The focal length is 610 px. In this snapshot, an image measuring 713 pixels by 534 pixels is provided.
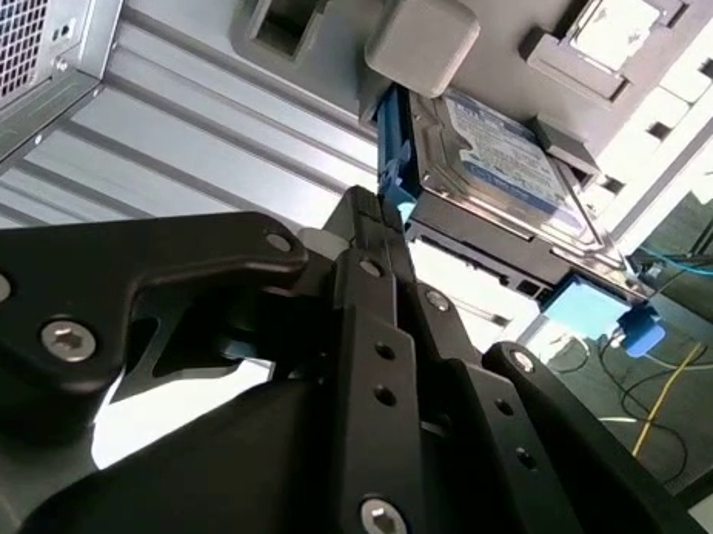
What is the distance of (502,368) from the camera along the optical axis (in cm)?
11.9

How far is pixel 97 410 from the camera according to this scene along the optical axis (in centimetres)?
7.1

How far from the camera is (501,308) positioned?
435mm

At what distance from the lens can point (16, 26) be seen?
244 mm

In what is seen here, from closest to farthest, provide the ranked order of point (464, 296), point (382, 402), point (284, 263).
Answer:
point (382, 402) < point (284, 263) < point (464, 296)

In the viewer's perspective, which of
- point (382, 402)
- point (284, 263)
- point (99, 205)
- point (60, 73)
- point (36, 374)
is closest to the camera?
point (36, 374)

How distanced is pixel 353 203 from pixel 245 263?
0.193ft

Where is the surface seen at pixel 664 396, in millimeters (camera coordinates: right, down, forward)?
(795, 334, 1597)

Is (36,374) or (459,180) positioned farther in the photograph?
(459,180)

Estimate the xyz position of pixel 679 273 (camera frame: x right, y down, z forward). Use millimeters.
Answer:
(661, 13, 1269)

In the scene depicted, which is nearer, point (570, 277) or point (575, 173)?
point (570, 277)

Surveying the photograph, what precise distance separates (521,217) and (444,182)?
33mm

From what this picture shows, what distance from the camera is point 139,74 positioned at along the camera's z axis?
0.347 meters

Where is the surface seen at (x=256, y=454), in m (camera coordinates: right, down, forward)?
(-0.012, 0.023, 0.074)

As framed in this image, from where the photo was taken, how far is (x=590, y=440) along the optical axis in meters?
0.104

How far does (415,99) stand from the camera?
0.287 m

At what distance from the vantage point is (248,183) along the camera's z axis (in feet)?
1.264

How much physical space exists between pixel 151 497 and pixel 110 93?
0.341 meters

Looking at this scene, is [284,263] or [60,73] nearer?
[284,263]

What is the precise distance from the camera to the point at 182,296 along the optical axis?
96 mm

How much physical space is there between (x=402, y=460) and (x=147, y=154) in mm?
343

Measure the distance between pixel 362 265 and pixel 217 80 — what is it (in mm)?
261

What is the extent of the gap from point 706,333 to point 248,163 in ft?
4.689
